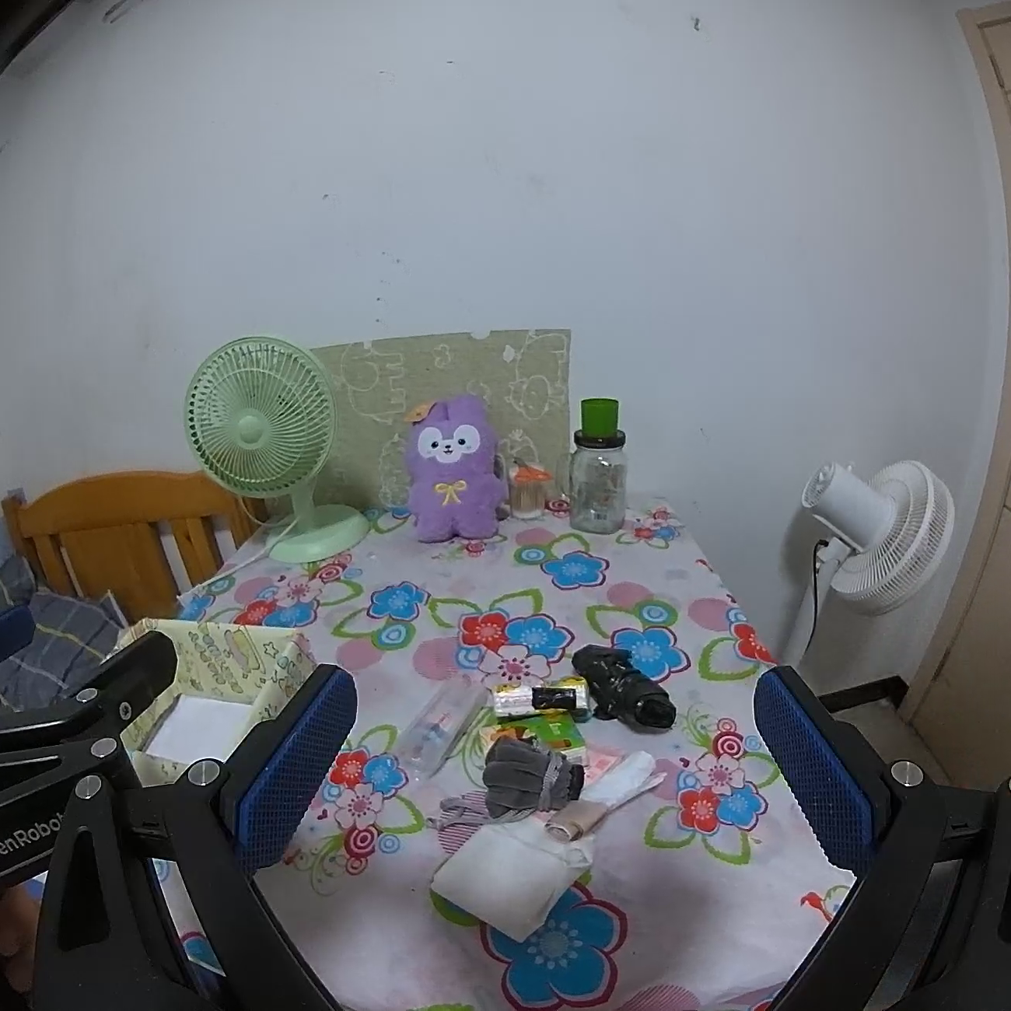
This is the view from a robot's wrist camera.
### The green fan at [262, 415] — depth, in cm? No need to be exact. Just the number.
49

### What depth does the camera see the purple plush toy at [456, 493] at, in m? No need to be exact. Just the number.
0.65

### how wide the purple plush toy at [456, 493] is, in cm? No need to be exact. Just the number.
12

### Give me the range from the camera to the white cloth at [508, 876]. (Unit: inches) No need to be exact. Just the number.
9

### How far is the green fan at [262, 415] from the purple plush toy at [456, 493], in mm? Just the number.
286

